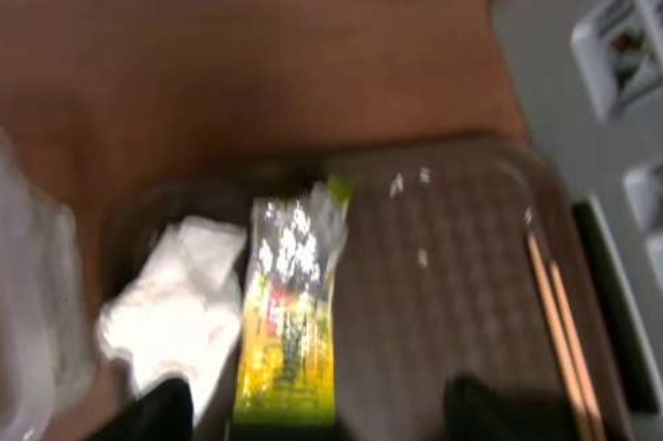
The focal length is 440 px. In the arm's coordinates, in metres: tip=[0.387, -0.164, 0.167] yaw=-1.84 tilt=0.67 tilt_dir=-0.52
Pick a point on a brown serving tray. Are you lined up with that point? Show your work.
Brown serving tray: pixel (441, 317)
Going straight down, the gripper lands at: (263, 351)
Error right in the image ≈ 0.113 m
Error up in the image ≈ 0.021 m
Image right, in the arm's axes = (cos(yaw), sin(yaw)) = (cos(-1.84), sin(-1.84)) = (-0.266, -0.964)
Image up, in the arm's axes = (-sin(yaw), cos(yaw)) = (0.964, -0.266)
Move = error right × image right + error up × image up = 0.113 × (-0.266, -0.964) + 0.021 × (0.964, -0.266) = (-0.010, -0.115) m
Goal = tip + move = (0.387, -0.164) + (-0.010, -0.115) = (0.377, -0.279) m
Distance to move = √((-0.010)² + (-0.115)²) = 0.115 m
Lined up (within 0.02 m)? 0.115 ≥ 0.02, so no
